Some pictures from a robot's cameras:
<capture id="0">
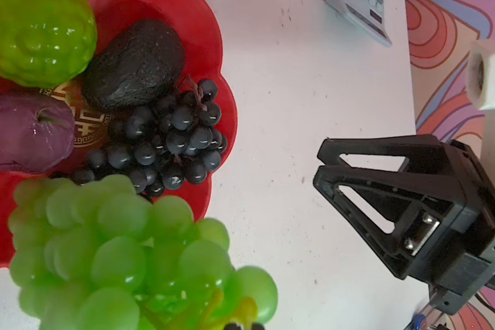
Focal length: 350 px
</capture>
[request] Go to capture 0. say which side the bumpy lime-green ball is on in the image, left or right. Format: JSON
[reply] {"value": "left"}
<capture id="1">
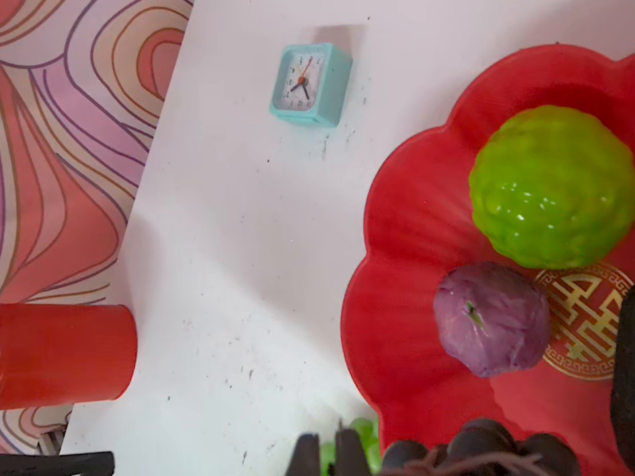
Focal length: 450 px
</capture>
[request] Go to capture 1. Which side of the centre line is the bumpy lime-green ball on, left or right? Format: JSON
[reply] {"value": "right"}
